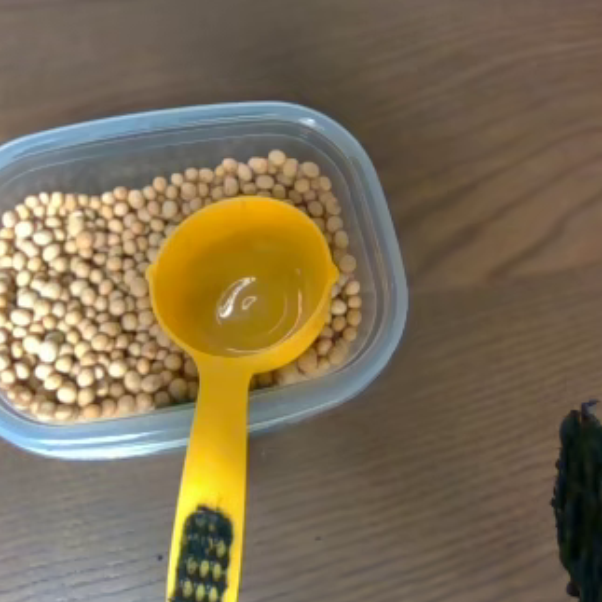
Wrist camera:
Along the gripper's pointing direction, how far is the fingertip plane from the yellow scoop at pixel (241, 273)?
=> Around 14.5 cm to go.
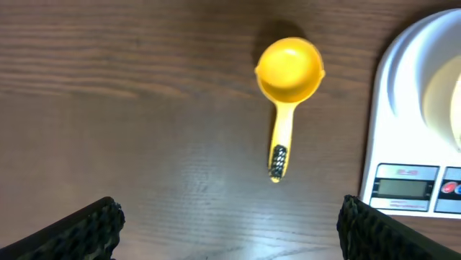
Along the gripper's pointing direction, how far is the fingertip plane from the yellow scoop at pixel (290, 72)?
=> Around 18.7 cm to go.
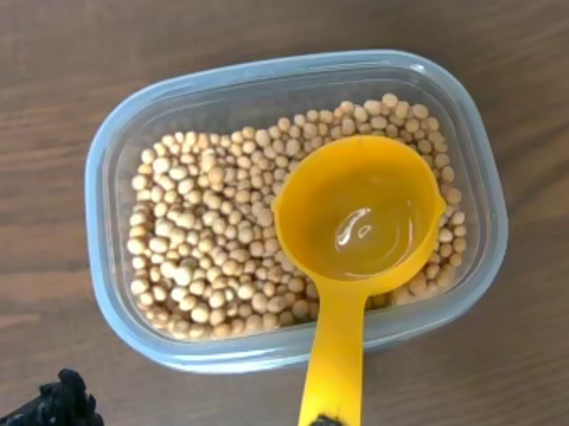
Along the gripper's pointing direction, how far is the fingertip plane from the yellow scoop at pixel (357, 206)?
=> Around 14.5 cm to go.
